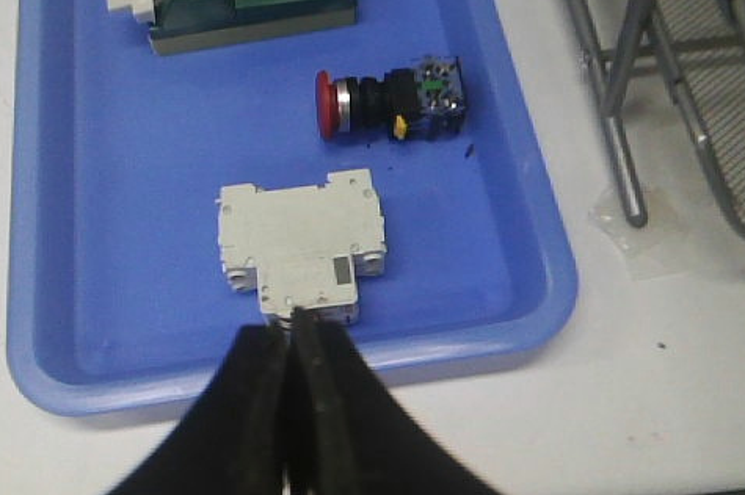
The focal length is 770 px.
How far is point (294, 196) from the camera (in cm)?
36.6
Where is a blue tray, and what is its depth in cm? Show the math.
Location: (132, 137)
Endpoints: (14, 156), (517, 83)
Span in the image = sqrt((517 - 14)**2 + (156 - 83)**2) = 508 px
Actual span ~ 26.1 cm
Depth = focal length * actual span / span in the image = 770 * 26.1 / 508 = 39.6 cm
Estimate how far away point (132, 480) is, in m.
0.073
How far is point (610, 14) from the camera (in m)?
0.430
